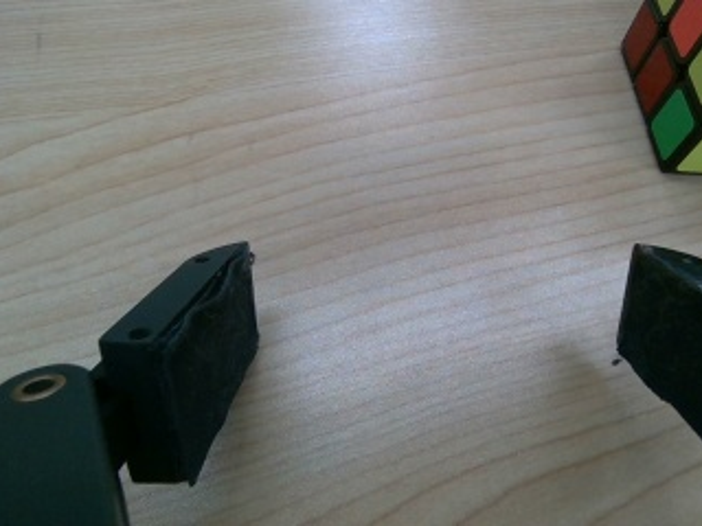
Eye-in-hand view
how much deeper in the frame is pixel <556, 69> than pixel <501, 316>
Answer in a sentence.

Depth difference is 40 millimetres.

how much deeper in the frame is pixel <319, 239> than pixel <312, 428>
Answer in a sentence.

Depth difference is 21 millimetres.

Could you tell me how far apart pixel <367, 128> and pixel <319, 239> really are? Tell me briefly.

Roughly 39 millimetres in a straight line.

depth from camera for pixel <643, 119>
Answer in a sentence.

It's roughly 136 millimetres from the lens.

